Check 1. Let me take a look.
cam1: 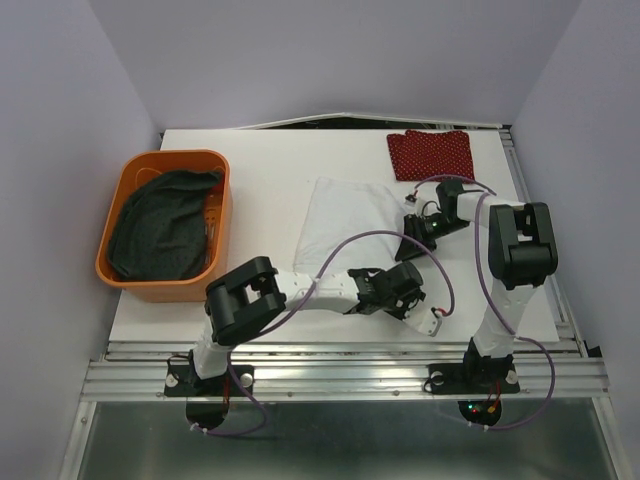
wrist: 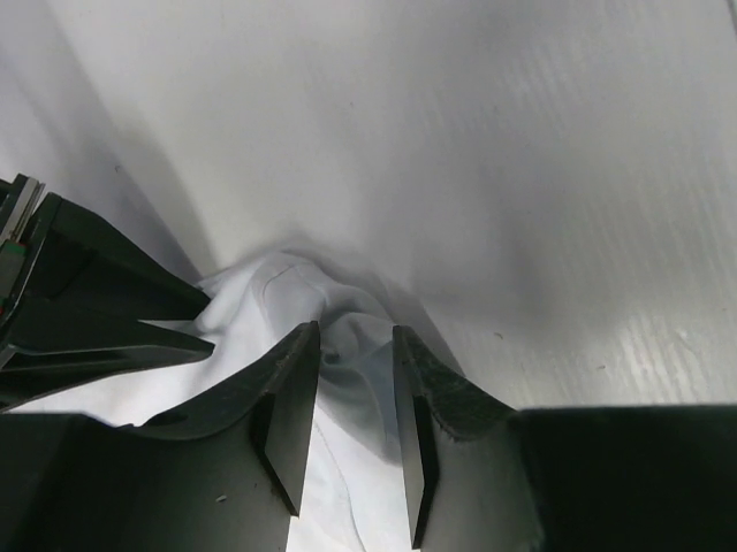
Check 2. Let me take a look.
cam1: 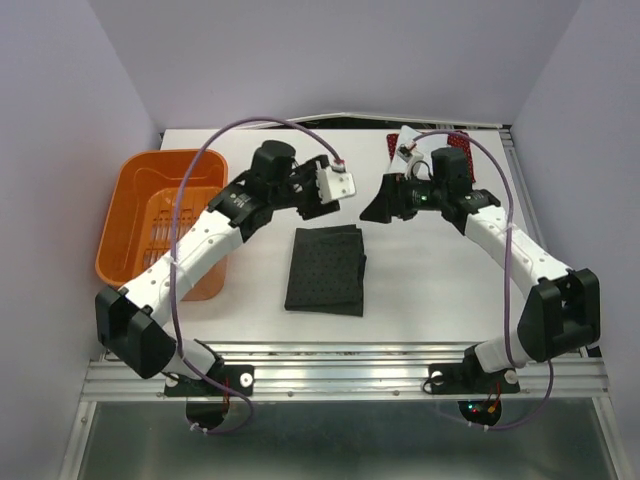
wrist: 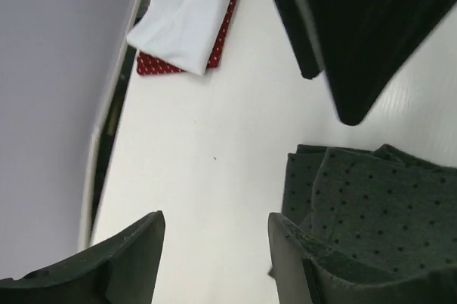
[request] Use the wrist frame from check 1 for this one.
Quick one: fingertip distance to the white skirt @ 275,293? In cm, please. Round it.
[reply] 5 centimeters
